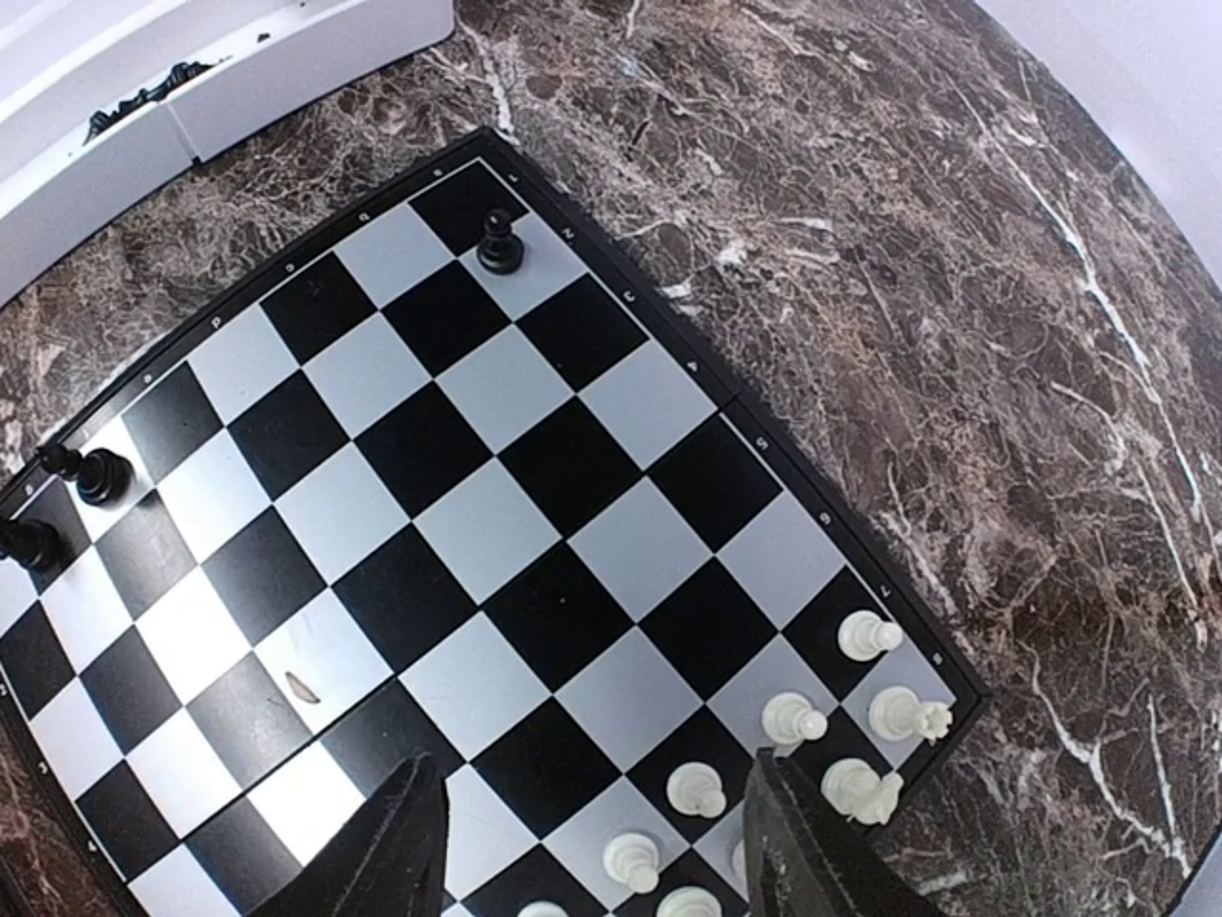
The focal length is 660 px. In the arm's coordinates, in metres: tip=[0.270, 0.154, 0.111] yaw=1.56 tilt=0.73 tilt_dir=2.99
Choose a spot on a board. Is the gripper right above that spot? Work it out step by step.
Board: at (461, 514)
Spot straight below the gripper: (560, 724)
Offset right in the picture ≈ -0.029 m
Offset up in the picture ≈ 0.061 m
Picture right, in the arm's axes = (cos(yaw), sin(yaw)) = (cos(1.56), sin(1.56)) = (0.011, 1.000)
Picture up, in the arm's axes = (-sin(yaw), cos(yaw)) = (-1.000, 0.011)
Move = offset right * picture right + offset up * picture up = -0.029 * (0.011, 1.000) + 0.061 * (-1.000, 0.011) = (-0.061, -0.028) m
Target = tip + move = (0.270, 0.154) + (-0.061, -0.028) = (0.209, 0.126) m
Distance to move = sqrt((-0.061)^2 + (-0.028)^2) = 0.067 m
Lined up (within 0.02 m)? 0.067 >= 0.02, so no
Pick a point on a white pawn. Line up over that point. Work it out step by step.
White pawn: at (867, 635)
Spot straight below the gripper: (560, 724)
Offset right in the picture ≈ 0.089 m
Offset up in the picture ≈ 0.022 m
Picture right, in the arm's axes = (cos(yaw), sin(yaw)) = (cos(1.56), sin(1.56)) = (0.011, 1.000)
Picture up, in the arm's axes = (-sin(yaw), cos(yaw)) = (-1.000, 0.011)
Move = offset right * picture right + offset up * picture up = 0.089 * (0.011, 1.000) + 0.022 * (-1.000, 0.011) = (-0.021, 0.089) m
Target = tip + move = (0.270, 0.154) + (-0.021, 0.089) = (0.249, 0.243) m
Distance to move = sqrt((-0.021)^2 + 0.089^2) = 0.091 m
Lined up before the move (within 0.02 m)? 0.091 >= 0.02, so no
